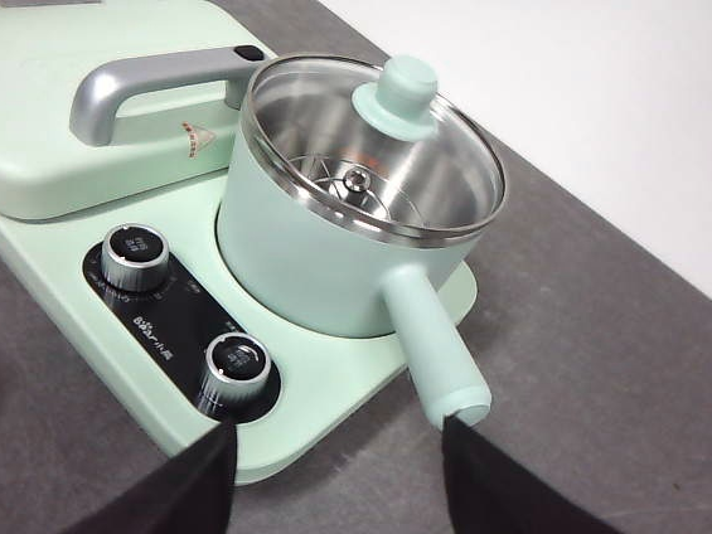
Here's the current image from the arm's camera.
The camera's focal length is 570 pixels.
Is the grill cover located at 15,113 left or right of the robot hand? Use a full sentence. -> With the gripper as reference, the grill cover located at 15,113 sits to the left.
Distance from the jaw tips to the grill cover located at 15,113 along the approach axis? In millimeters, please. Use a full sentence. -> In the pointing direction, the distance still to close between the jaws and the grill cover located at 15,113 is 228 millimeters.
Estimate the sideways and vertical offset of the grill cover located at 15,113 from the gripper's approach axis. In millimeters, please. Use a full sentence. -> To line the gripper up with the grill cover located at 15,113 in its own frame, it should move 179 millimeters left and 54 millimeters up.
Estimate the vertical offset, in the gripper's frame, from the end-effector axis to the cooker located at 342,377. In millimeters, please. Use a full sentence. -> The up/down move of the end effector in its own frame that lines it up with the cooker located at 342,377 is 84 millimeters down.
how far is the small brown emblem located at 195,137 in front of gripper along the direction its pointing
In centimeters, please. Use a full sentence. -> For the fingertips to be even with the small brown emblem located at 195,137, the arm must advance 27.0 centimeters.
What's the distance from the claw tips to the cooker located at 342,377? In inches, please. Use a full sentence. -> The distance separating the cooker located at 342,377 from the fingertips is 7.7 inches.
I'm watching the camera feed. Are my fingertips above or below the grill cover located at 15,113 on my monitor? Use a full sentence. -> In the image, the fingertips are below the grill cover located at 15,113.
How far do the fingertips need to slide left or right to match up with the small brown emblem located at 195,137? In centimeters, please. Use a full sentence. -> To line the gripper up with the small brown emblem located at 195,137, it needs to move 9.1 centimeters left.
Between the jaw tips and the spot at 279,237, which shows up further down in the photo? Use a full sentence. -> In the photo, the jaw tips appear further down.
